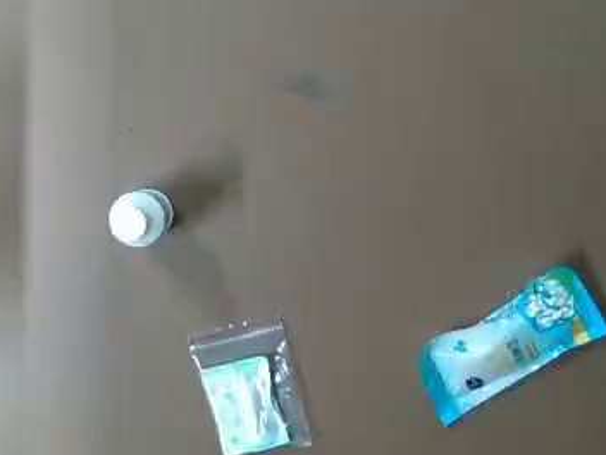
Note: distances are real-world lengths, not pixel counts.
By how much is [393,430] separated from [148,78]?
39.6cm

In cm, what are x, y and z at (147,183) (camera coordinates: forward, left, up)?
(59.9, 14.2, 4.0)

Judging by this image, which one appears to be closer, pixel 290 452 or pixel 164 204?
pixel 164 204

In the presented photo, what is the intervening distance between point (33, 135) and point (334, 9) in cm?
29.3

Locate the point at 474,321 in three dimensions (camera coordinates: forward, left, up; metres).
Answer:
(0.628, -0.156, -0.087)

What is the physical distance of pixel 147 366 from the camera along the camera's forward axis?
615 mm

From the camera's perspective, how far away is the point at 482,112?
24.02 inches

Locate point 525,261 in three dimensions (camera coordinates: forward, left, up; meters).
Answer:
(0.625, -0.202, -0.031)

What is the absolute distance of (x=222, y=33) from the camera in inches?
23.22

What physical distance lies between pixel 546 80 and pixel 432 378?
286 millimetres

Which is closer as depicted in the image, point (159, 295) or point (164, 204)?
point (164, 204)

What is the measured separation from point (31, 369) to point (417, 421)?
0.367 m

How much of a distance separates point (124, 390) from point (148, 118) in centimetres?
25.5

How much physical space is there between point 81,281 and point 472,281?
0.360m

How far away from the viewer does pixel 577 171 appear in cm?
62.0

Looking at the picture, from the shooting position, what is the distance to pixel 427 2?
1.961 ft

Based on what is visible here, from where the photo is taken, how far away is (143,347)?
613mm

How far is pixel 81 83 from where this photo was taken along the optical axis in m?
0.587

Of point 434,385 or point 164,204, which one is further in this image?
point 434,385

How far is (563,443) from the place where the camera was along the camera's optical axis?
2.115 ft

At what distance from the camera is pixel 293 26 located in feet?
1.945
